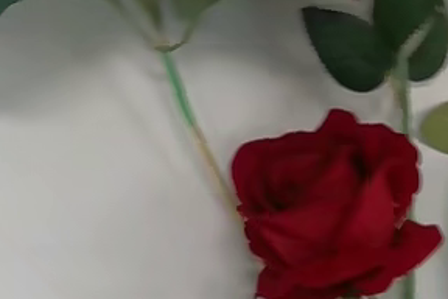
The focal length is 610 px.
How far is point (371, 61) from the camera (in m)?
0.305
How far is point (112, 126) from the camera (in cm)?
27.9
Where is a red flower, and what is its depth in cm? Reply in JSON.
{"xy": [338, 207], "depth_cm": 24.7}
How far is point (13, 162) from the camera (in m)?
0.266
